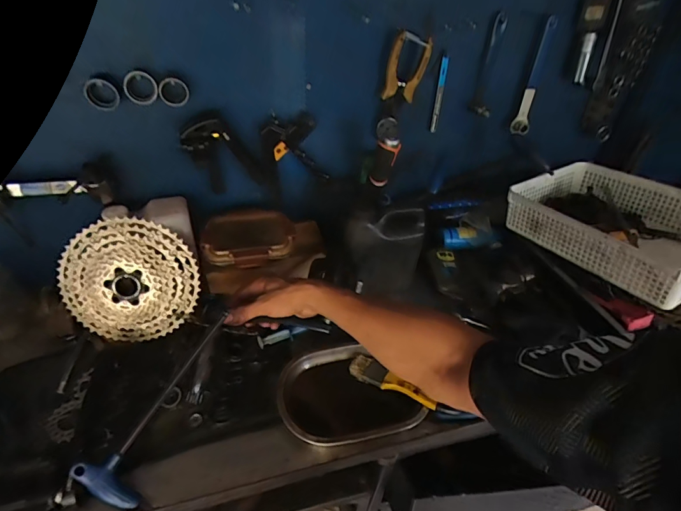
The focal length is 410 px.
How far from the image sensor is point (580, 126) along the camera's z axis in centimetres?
81.4

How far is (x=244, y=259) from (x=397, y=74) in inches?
14.99

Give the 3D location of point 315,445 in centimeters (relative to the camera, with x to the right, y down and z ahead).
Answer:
(-3.4, 25.0, 54.0)

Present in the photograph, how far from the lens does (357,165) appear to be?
2.360ft

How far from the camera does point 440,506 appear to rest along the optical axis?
61.7 cm

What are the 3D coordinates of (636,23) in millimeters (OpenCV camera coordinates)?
(504, -394, 698)

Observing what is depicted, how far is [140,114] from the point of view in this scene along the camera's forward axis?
0.60 metres

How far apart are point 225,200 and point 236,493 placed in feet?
1.43

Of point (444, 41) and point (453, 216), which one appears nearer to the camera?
point (444, 41)

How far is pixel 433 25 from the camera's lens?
0.62 metres

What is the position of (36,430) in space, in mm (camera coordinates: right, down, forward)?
(-401, 231, 541)

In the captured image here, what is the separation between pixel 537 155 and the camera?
0.81 m

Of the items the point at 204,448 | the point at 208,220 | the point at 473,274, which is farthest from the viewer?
the point at 473,274

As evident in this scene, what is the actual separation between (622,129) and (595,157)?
0.223 feet

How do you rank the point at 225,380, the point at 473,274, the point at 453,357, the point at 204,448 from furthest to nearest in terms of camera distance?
the point at 473,274 > the point at 225,380 > the point at 204,448 > the point at 453,357

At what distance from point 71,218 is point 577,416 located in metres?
0.66

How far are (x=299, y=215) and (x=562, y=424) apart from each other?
0.56 m

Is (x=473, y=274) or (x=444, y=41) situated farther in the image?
(x=473, y=274)

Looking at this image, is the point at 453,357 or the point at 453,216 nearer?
the point at 453,357

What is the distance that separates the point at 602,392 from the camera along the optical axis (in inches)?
9.34

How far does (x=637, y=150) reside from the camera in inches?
33.95

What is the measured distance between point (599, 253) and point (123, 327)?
766 millimetres

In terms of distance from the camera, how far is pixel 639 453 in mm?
208
